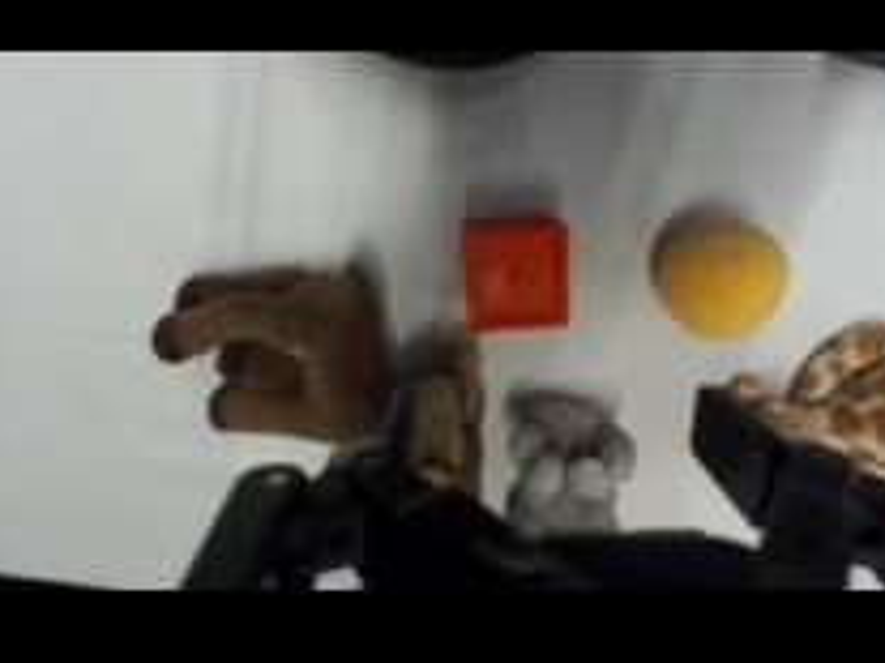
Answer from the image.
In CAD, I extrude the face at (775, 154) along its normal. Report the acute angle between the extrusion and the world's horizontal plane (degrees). 90 deg
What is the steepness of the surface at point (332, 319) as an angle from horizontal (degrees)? 20 deg
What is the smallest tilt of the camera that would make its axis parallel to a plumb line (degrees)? 19 deg
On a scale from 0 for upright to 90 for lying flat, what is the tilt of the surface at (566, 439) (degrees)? 47 deg
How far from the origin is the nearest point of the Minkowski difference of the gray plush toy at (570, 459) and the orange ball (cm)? 7.2 centimetres
